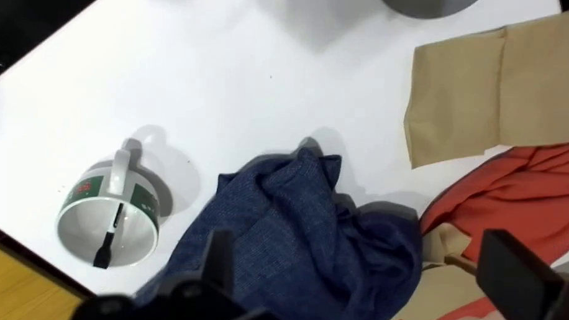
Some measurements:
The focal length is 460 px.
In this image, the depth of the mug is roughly 60.4 cm.
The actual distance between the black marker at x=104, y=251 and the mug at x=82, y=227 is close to 4.3 cm.
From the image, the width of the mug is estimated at 12.7 cm.
